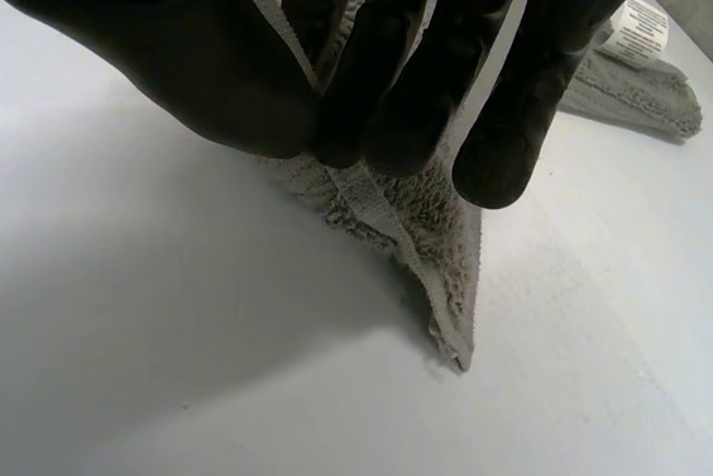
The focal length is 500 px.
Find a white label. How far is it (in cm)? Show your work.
Location: (639, 37)
Endpoints: (624, 61), (651, 5)
Size in pixels = √((651 - 624)² + (61 - 5)²) = 62 px
Real size ≈ 3.7 cm
Depth = focal length × real size / size in pixels = 500 × 3.7 / 62 = 29.8 cm
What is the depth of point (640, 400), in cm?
17.5
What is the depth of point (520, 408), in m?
0.146
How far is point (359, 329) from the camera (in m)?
0.134
